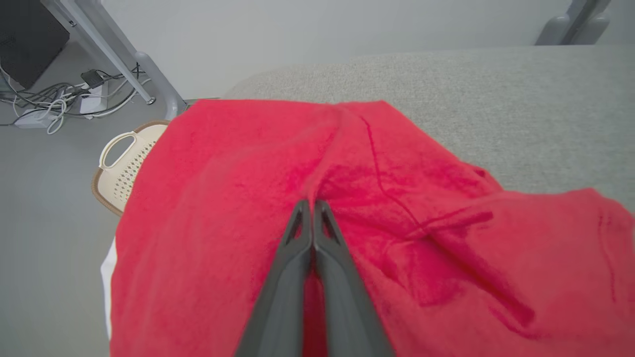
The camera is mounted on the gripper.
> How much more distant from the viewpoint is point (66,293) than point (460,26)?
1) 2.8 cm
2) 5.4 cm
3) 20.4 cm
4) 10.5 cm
4
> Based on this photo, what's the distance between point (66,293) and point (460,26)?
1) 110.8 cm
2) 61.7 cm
1
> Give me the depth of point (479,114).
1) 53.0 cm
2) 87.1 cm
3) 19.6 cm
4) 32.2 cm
3
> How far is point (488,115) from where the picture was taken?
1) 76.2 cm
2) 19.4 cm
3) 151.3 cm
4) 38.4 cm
2
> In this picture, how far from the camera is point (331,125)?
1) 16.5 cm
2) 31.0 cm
1
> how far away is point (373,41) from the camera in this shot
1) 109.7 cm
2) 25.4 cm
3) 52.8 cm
3
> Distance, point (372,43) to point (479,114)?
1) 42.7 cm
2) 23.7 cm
1
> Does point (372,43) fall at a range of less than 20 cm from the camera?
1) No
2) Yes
1
